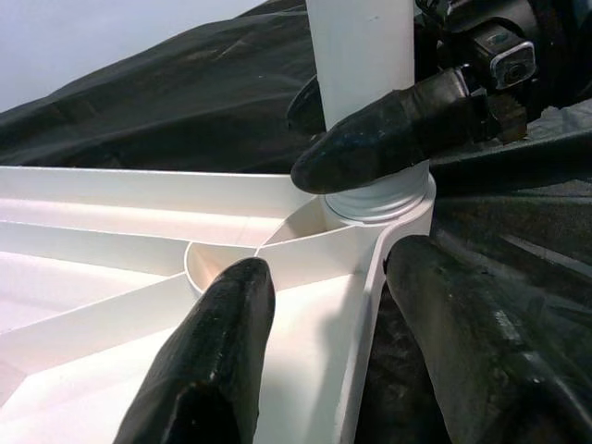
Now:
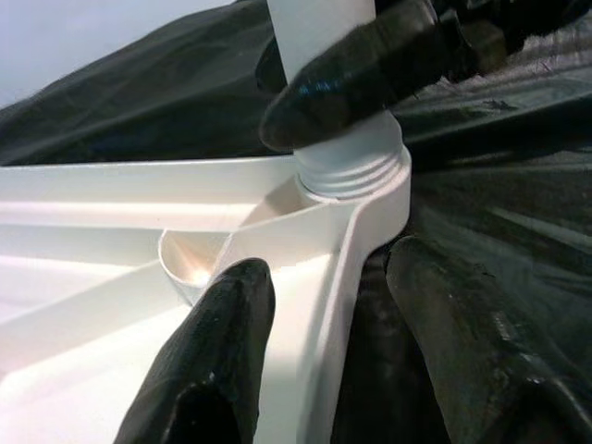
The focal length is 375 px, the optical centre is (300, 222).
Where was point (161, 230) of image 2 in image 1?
[186, 242]
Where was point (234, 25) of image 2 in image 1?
[252, 37]
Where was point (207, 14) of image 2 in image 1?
[226, 24]
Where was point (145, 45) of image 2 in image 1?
[164, 51]
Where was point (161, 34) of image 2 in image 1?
[179, 41]
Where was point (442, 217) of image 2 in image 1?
[457, 242]
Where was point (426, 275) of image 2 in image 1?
on the gripper
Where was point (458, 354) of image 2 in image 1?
on the gripper
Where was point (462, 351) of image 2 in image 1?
on the gripper
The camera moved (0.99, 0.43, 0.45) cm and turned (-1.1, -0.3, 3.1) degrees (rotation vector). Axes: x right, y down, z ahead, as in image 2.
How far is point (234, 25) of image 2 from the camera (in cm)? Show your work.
In image 1: (252, 37)
Lens distortion: small
Without the rotation = (252, 37) rotated by (1.1, 0.3, -3.1) degrees = (243, 31)
Disparity in x = 243 − 234 = 9 px, too small to triangulate
Depth ≈ 38.6 cm
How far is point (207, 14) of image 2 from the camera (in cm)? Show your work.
In image 1: (226, 24)
Lens distortion: small
Without the rotation = (226, 24) rotated by (1.1, 0.3, -3.1) degrees = (216, 19)
Disparity in x = 216 − 207 = 9 px, too small to triangulate
Depth ≈ 43.3 cm
